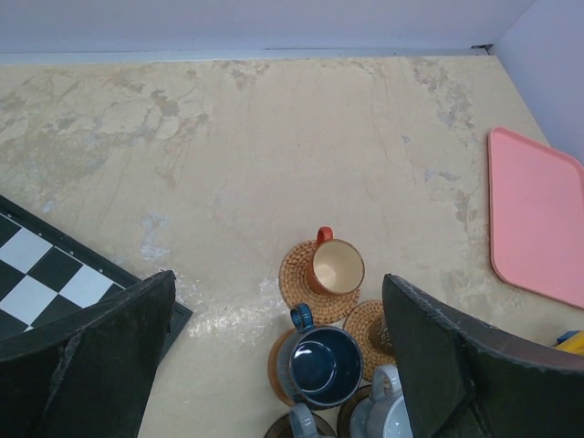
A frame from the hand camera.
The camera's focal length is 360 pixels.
Between the pink tray and the orange-tan ceramic cup @ (335,264), which is nearer the lens?
the orange-tan ceramic cup
Any idea how wide the orange-tan ceramic cup @ (335,264) is?
around 65 mm
What's the actual width across the dark blue cup @ (319,369)?
around 84 mm
How far back from the lens is the dark blue cup @ (319,369)?
around 399 mm
